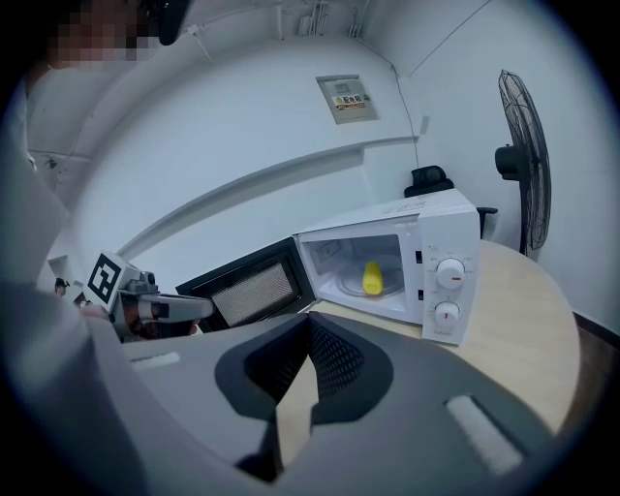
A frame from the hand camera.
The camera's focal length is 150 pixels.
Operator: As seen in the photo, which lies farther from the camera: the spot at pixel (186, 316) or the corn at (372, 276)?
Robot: The corn at (372, 276).
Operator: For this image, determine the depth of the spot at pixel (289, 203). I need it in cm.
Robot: Approx. 123.7cm.
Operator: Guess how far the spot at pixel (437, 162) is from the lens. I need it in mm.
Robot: Approx. 1017mm.
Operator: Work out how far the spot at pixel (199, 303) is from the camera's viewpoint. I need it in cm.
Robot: Approx. 16.7cm.
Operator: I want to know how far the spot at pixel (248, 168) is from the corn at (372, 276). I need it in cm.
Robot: Approx. 113.5cm.
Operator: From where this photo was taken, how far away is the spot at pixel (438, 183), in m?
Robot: Approx. 1.017m.
